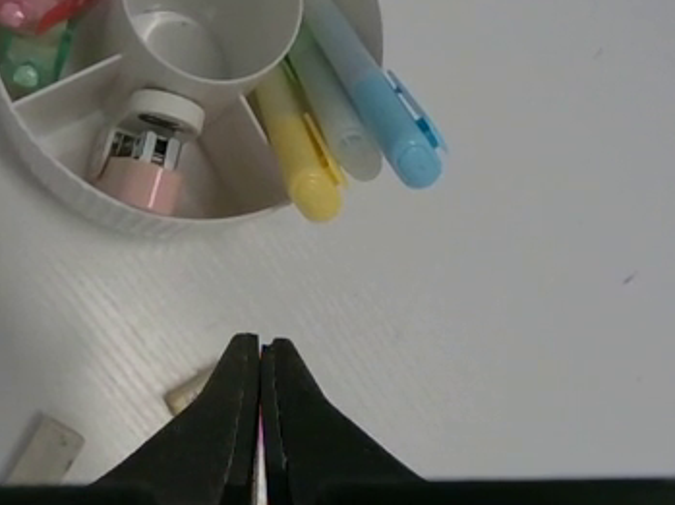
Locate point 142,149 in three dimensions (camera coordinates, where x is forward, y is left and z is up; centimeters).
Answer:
(25.7, 6.7, 3.5)

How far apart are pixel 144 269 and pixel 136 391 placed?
5.6 cm

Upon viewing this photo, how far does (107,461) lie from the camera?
13.08 inches

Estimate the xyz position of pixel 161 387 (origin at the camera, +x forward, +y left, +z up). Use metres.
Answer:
(0.345, 0.081, -0.062)

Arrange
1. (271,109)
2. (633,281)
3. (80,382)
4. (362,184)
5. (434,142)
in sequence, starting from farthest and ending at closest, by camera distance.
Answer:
(633,281)
(362,184)
(80,382)
(271,109)
(434,142)

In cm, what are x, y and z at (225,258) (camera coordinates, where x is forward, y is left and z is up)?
(36.2, 5.4, -0.3)

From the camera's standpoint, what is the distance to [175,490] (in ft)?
0.248

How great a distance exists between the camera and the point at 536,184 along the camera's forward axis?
0.435 meters

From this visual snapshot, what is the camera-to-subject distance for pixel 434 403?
0.398 meters

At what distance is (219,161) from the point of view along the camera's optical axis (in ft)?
0.976

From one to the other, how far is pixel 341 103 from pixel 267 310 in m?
0.135

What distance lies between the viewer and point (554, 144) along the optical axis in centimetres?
44.2

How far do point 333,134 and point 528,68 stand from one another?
0.722 ft

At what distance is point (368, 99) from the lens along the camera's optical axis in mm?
258

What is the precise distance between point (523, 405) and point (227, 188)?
0.703ft

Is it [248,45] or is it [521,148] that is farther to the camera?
[521,148]

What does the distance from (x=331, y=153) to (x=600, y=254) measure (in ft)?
0.802

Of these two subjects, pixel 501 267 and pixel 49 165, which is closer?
pixel 49 165

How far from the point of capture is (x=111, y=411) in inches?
13.19

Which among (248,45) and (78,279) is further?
(78,279)

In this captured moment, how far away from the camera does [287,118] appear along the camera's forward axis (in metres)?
0.269

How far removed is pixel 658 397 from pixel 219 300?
266 mm

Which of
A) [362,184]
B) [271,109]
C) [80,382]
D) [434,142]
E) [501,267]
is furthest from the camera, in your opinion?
[501,267]
